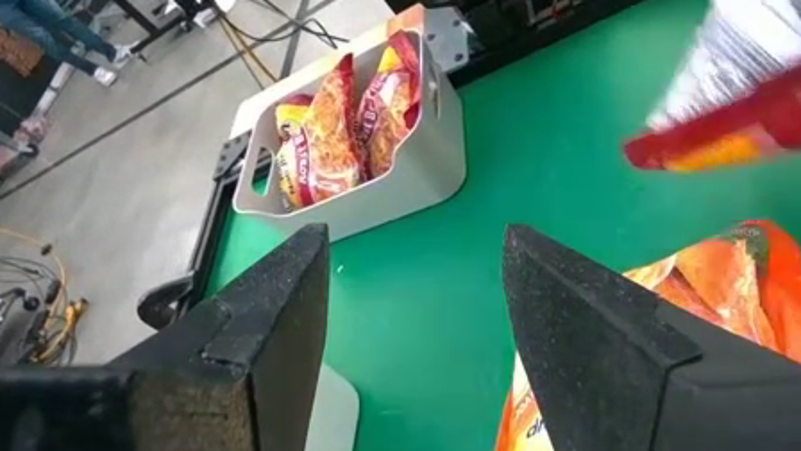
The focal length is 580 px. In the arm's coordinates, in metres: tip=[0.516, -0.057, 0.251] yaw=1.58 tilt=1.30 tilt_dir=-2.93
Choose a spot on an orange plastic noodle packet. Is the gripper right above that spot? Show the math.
Orange plastic noodle packet: at (317, 158)
Spot straight below the gripper: below the image
Error right in the image ~ -0.179 m
Error up in the image ~ 0.307 m
Image right, in the arm's axes = (cos(yaw), sin(yaw)) = (cos(1.58), sin(1.58)) = (-0.009, 1.000)
Image up, in the arm's axes = (-sin(yaw), cos(yaw)) = (-1.000, -0.009)
Move = error right * image right + error up * image up = -0.179 * (-0.009, 1.000) + 0.307 * (-1.000, -0.009) = (-0.305, -0.182) m
Target = tip + move = (0.516, -0.057) + (-0.305, -0.182) = (0.211, -0.239) m
Distance to move = sqrt((-0.305)**2 + (-0.182)**2) = 0.355 m
Lined up (within 0.02 m)? 0.355 >= 0.02, so no
